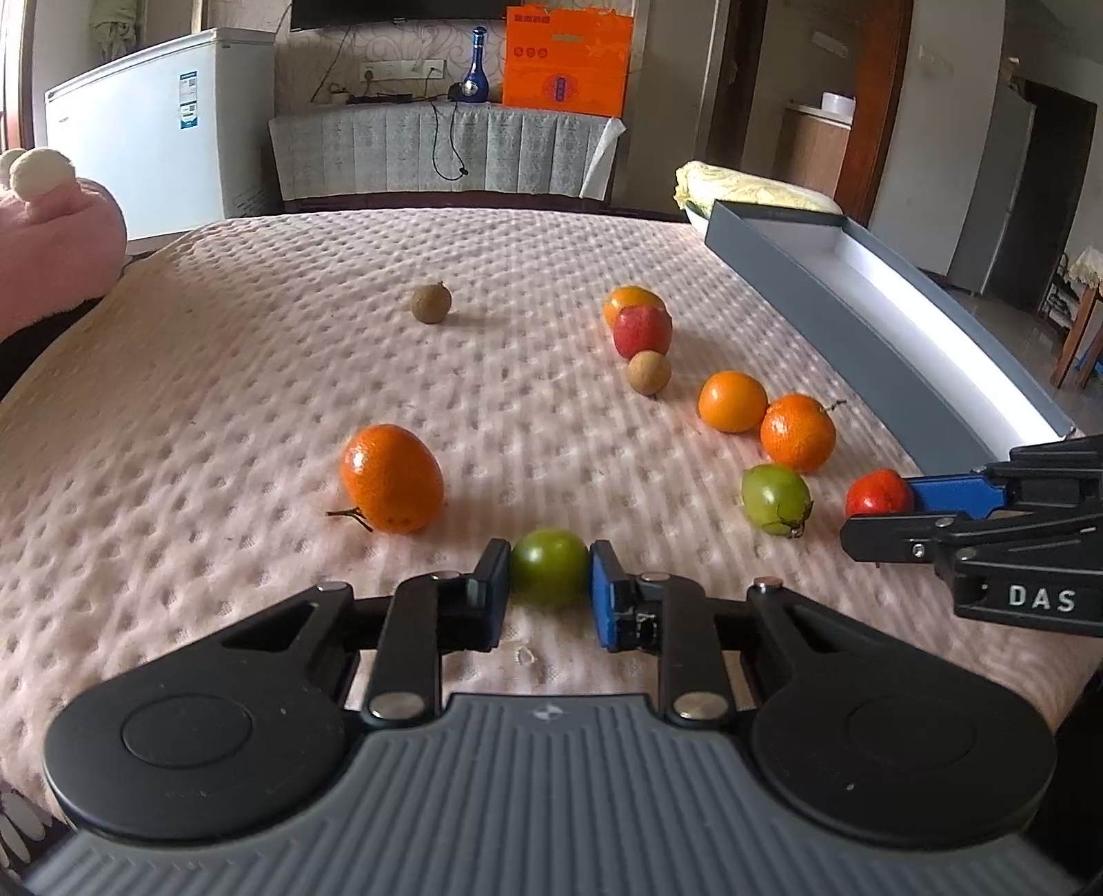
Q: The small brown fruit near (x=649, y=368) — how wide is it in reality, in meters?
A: 0.024 m.
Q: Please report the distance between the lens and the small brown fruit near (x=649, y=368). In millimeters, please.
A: 260 mm.
